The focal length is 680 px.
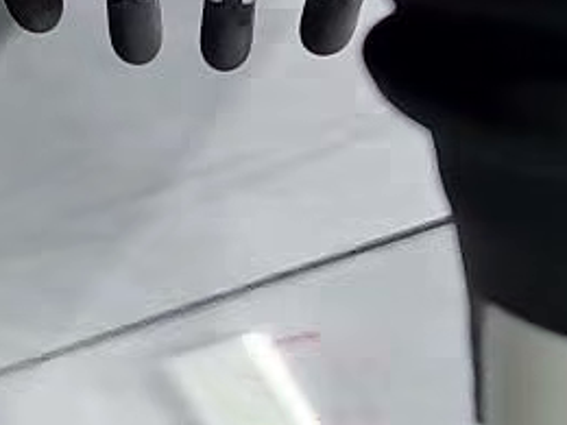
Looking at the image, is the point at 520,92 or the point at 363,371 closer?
the point at 520,92

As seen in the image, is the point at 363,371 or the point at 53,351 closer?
the point at 363,371

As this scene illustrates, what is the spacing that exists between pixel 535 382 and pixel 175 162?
368 mm

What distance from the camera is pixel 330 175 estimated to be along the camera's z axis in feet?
1.314

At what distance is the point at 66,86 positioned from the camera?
17.38 inches

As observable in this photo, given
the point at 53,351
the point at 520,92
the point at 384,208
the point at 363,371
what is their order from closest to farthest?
the point at 520,92 < the point at 384,208 < the point at 363,371 < the point at 53,351

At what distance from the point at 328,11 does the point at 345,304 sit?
11.28 inches

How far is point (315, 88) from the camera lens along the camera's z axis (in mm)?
378

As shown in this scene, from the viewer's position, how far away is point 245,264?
454 mm

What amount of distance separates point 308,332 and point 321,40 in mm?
300

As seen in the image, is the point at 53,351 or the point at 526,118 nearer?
the point at 526,118

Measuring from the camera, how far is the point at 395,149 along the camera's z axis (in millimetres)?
379

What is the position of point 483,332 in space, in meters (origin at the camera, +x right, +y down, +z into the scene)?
(0.025, 0.015, 0.092)

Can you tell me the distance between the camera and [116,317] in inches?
20.78

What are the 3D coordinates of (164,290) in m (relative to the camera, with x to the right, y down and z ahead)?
(-0.087, 0.057, 0.495)

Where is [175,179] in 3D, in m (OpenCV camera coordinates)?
(-0.071, -0.022, 0.444)

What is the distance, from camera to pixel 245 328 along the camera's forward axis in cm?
47.7

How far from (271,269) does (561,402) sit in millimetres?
364

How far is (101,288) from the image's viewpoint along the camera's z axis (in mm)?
520

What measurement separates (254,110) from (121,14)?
0.228m

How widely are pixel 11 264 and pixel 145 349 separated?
13.5cm

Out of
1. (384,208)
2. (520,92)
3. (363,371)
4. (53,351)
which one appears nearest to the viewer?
(520,92)

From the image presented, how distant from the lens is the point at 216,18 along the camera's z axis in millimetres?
180
